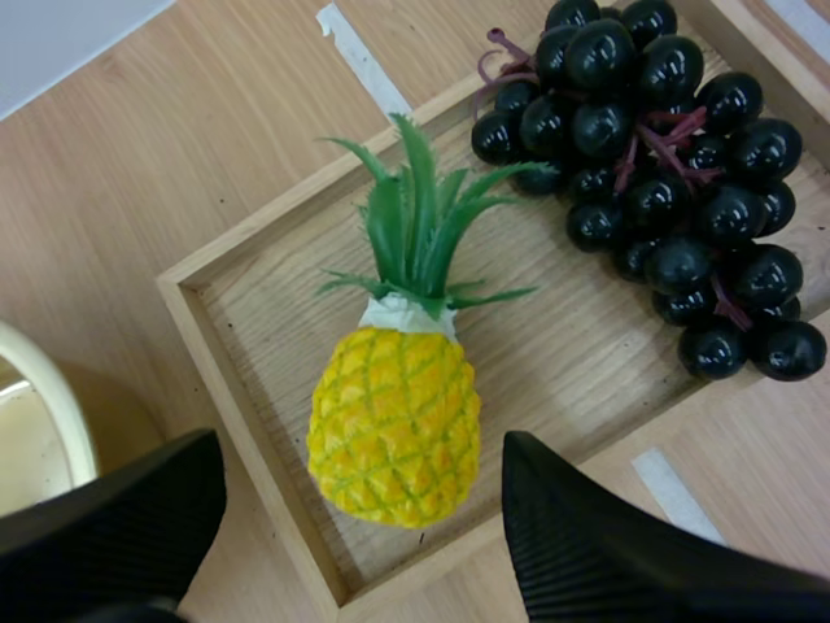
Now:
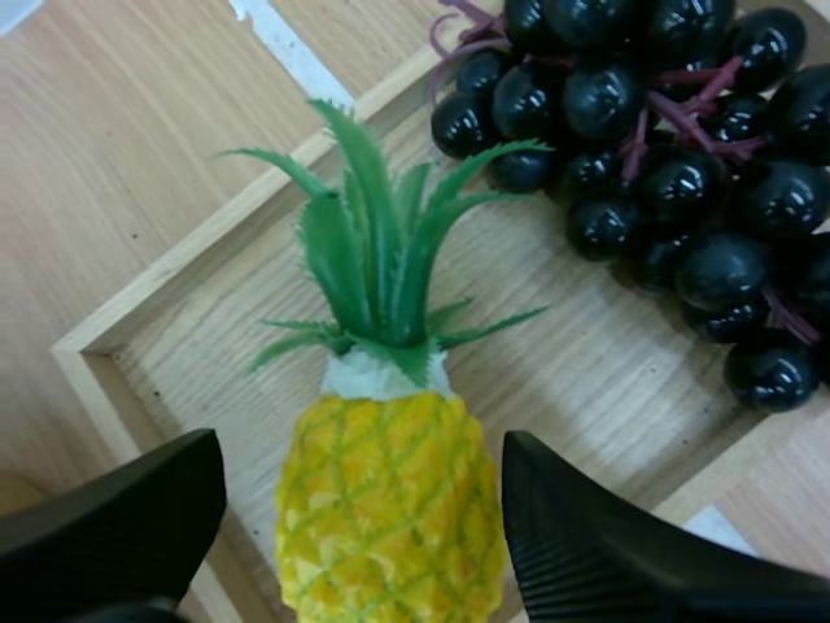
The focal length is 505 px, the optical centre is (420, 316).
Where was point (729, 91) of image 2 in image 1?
[703, 131]
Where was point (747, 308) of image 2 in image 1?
[700, 298]
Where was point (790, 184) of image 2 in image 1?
[732, 204]
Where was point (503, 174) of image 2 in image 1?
[524, 179]
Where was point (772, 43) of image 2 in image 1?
[736, 99]
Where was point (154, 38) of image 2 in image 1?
[254, 43]
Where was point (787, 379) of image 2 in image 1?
[722, 353]
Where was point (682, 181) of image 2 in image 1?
[657, 194]
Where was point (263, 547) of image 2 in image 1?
[302, 453]
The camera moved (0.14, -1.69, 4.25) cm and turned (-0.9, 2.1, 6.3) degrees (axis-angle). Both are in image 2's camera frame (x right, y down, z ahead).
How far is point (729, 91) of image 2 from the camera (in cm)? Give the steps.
Match in image 1: (703, 131)
Lens distortion: small
With the camera's turn undone = (703, 131) rotated by (0.9, -2.1, -6.3) degrees = (659, 97)
Parallax in x = 659 - 729 = -70 px
Pixels from centre = 659 - 420 = 239 px
Depth = (focal length · move right - pixels from centre · move ahead) / parallax = (505 · 0.14 - 239 · 4.25) / (-70) = (70.7 - 1015.75) / (-70) = -945.05 / (-70) = 13.5 cm
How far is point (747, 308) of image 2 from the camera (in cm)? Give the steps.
Match in image 1: (700, 298)
Lens distortion: small
With the camera's turn undone = (700, 298) rotated by (0.9, -2.1, -6.3) degrees = (673, 261)
Parallax in x = 673 - 747 = -74 px
Pixels from centre = 673 - 420 = 253 px
Depth = (focal length · move right - pixels from centre · move ahead) / parallax = (505 · 0.14 - 253 · 4.25) / (-74) = (70.7 - 1075.25) / (-74) = -1004.55 / (-74) = 13.6 cm
